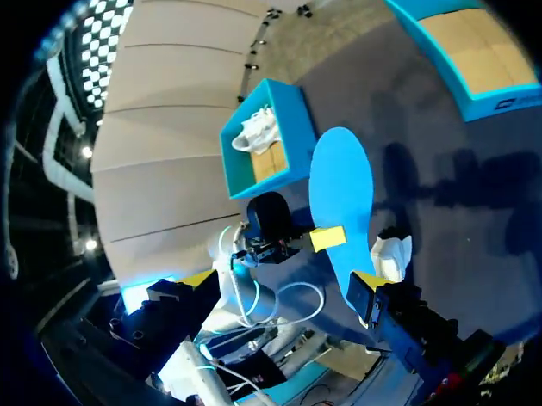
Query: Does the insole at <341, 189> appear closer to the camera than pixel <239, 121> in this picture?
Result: Yes
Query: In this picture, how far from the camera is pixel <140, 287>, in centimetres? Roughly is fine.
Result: 128 cm
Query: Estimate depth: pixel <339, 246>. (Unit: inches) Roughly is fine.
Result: 8 in
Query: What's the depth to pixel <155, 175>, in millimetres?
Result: 1461 mm
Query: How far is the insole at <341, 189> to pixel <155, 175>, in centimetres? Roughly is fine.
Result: 175 cm
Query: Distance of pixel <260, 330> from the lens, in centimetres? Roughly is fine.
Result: 214 cm
